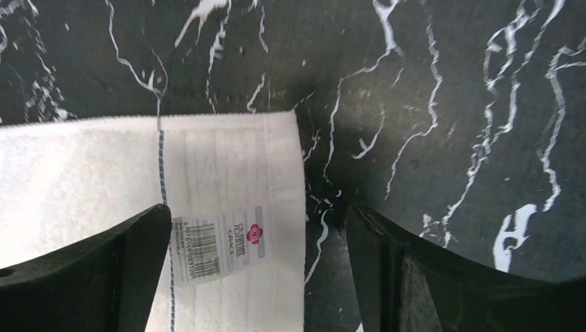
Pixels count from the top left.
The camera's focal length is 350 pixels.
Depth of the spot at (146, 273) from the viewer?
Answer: about 4.6 inches
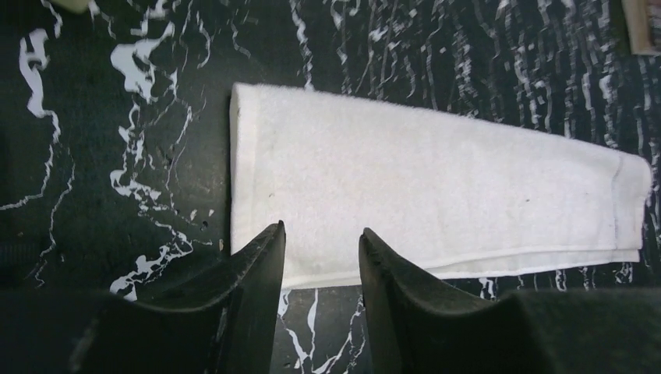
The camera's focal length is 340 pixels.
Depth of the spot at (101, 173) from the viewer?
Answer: about 8.2 inches
